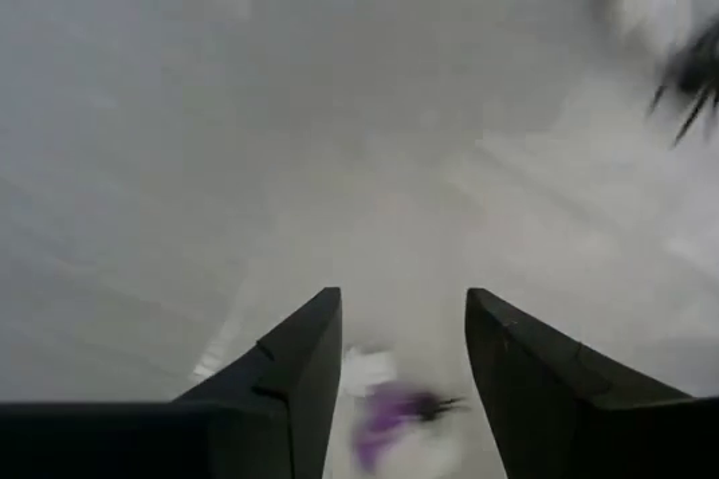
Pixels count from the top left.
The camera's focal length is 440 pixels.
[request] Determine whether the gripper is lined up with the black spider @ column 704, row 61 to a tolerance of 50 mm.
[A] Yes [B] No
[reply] [B] No
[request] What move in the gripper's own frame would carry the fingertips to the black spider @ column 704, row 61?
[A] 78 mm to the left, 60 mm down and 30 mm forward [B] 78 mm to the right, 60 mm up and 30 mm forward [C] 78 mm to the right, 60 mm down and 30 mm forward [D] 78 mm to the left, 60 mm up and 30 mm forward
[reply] [B] 78 mm to the right, 60 mm up and 30 mm forward
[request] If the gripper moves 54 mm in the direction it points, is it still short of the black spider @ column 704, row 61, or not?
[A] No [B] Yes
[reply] [A] No
